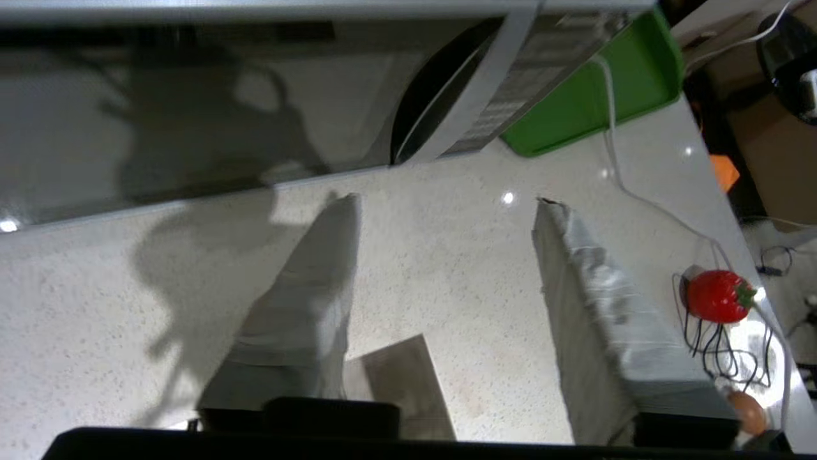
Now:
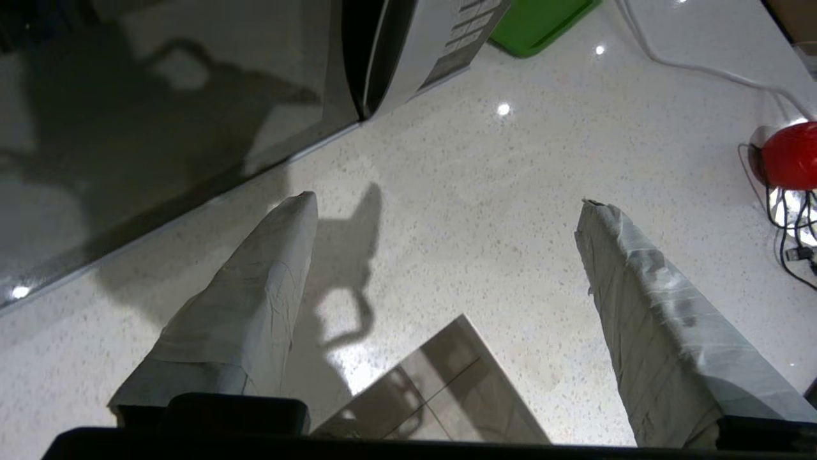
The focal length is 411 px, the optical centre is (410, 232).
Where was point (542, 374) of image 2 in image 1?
[471, 402]
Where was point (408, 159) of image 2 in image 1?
[415, 204]
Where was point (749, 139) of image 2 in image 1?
[683, 272]
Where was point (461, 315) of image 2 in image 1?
[420, 334]
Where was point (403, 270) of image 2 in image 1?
[386, 285]
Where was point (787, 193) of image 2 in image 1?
[703, 322]
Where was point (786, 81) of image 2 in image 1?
[721, 236]
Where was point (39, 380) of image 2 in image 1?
[97, 277]
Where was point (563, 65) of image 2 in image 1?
[552, 172]
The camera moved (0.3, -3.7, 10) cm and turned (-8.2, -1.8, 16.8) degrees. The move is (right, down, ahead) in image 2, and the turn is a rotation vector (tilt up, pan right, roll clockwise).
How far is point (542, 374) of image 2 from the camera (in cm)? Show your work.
Match in image 1: (471, 402)
Lens distortion: small
Without the rotation = (471, 402) rotated by (8.2, 1.8, -16.8) degrees = (518, 313)
Parallax in y = 313 - 374 = -61 px
Pixels from centre = 313 - 232 = 81 px
Depth = (focal length × move down - pixels from centre × move ahead) / parallax = (411 × (-3.7) - 81 × 10) / (-61) = (-1520.7 - 810) / (-61) = -2330.7 / (-61) = 38.2 cm
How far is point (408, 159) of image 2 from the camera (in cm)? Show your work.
Match in image 1: (415, 204)
Lens distortion: small
Without the rotation = (415, 204) rotated by (8.2, 1.8, -16.8) degrees = (411, 143)
Parallax in y = 143 - 159 = -16 px
Pixels from centre = 143 - 232 = -89 px
Depth = (focal length × move down - pixels from centre × move ahead) / parallax = (411 × (-3.7) - (-89) × 10) / (-16) = (-1520.7 - (-890)) / (-16) = -630.7 / (-16) = 39.4 cm
